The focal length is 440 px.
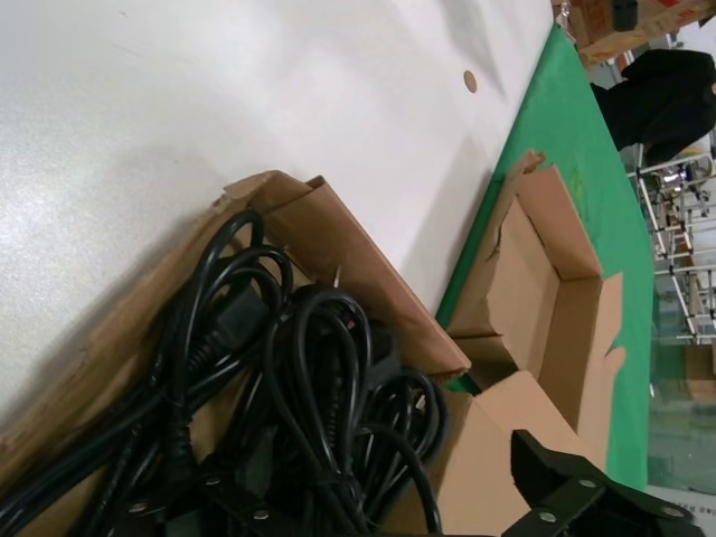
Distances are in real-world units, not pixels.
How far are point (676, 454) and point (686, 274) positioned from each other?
73.02 inches

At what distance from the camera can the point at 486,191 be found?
48.3 cm

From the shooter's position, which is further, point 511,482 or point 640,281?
point 640,281

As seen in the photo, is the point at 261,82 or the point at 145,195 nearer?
the point at 145,195

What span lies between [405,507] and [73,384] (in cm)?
20.8

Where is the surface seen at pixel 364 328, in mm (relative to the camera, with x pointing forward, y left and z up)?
(235, -2, -31)

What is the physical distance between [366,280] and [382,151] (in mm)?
142

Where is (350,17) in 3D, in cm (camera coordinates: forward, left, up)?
(36.3, 0.8, 21.2)

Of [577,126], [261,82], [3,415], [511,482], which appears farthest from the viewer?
[577,126]

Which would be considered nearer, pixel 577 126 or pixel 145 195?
pixel 145 195

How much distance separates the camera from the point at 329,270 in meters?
0.273

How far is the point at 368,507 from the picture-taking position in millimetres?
247

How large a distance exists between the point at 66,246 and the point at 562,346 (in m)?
0.494

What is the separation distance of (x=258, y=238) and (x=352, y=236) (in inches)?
2.05

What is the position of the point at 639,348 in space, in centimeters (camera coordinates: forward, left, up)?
(80.1, -51.4, -14.3)

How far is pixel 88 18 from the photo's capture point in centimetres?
21.4

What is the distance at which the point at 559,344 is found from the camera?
513 mm

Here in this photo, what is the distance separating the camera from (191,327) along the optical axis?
19.3cm

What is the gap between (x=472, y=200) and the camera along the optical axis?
1.507 ft

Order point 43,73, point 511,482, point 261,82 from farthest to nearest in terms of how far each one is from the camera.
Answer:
point 511,482 → point 261,82 → point 43,73

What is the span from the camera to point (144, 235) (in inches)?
8.63

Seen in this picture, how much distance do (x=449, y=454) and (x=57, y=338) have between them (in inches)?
9.25

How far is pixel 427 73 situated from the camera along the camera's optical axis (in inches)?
17.18
